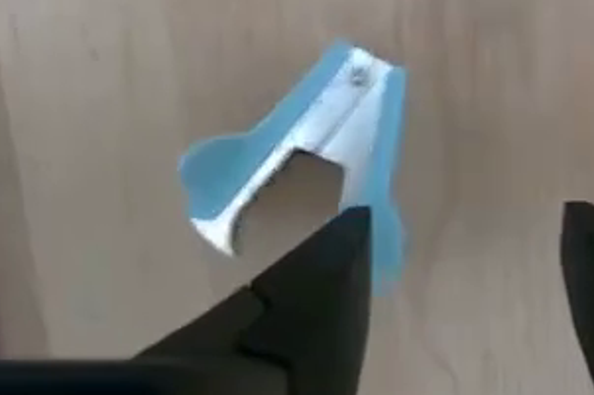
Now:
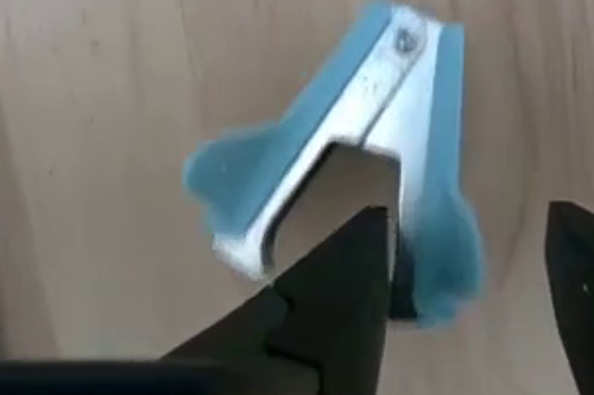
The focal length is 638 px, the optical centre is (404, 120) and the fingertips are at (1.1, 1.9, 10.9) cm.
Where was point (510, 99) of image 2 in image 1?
[437, 121]
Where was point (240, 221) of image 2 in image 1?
[215, 207]
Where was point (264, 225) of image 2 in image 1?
[234, 211]
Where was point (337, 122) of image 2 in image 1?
[300, 133]
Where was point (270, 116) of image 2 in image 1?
[247, 125]
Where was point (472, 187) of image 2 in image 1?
[403, 188]
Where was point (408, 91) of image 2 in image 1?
[358, 115]
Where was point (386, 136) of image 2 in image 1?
[338, 147]
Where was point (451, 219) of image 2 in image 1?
[382, 212]
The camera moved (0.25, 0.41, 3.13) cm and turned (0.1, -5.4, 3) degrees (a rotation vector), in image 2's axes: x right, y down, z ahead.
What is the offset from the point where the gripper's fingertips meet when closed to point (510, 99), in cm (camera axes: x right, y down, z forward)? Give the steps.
Match in image 1: (437, 121)
Lens distortion: small
Without the rotation = (437, 121) rotated by (-0.1, 5.4, -3) degrees = (498, 119)
Parallax in y = 119 - 99 = 20 px
Pixels from centre = 119 - 120 = -1 px
Depth = (focal length * move down - pixels from centre * move ahead) / parallax = (638 * 0.41 - (-1) * 3.13) / 20 = (261.58 - (-3.13)) / 20 = 264.71 / 20 = 13.2 cm
Right of the camera = (x - centre x) * depth / focal length = (510 - 404) * 13.2 / 638 = 2.2 cm
Down from the camera = (y - centre y) * depth / focal length = (99 - 120) * 13.2 / 638 = -0.4 cm
From the fingertips = (right, down, depth) - fingertips = (2.2, -0.4, 13.2) - (1.1, 1.9, 10.9) = (1.1, -2.3, 2.3) cm
Between the fingers? no
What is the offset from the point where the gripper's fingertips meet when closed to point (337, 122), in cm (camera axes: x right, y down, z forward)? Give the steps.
Match in image 1: (300, 133)
Lens distortion: small
Without the rotation = (300, 133) rotated by (-0.1, 5.4, -3) degrees = (362, 138)
Parallax in x = 362 - 337 = 25 px
Pixels from centre = 362 - 404 = -42 px
Depth = (focal length * move right - pixels from centre * move ahead) / parallax = (638 * 0.25 - (-42) * 3.13) / 25 = (159.5 - (-131.46)) / 25 = 290.96 / 25 = 11.6 cm
Right of the camera = (x - centre x) * depth / focal length = (337 - 404) * 11.6 / 638 = -1.2 cm
Down from the camera = (y - centre y) * depth / focal length = (122 - 120) * 11.6 / 638 = 0.0 cm
From the fingertips = (right, down, depth) - fingertips = (-1.2, 0.0, 11.6) - (1.1, 1.9, 10.9) = (-2.3, -1.9, 0.7) cm
Between the fingers? maybe
